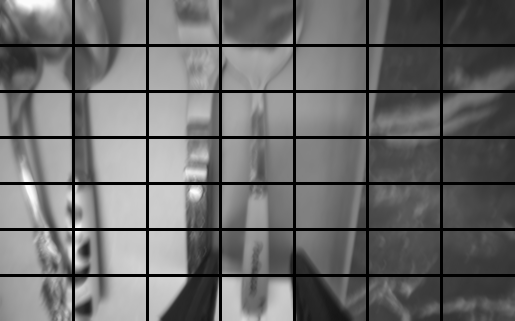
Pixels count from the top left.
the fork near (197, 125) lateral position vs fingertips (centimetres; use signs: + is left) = +2.7
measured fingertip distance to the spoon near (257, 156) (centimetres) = 5.2
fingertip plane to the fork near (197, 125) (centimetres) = 2.2
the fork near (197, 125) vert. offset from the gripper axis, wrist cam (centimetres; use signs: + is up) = +6.2
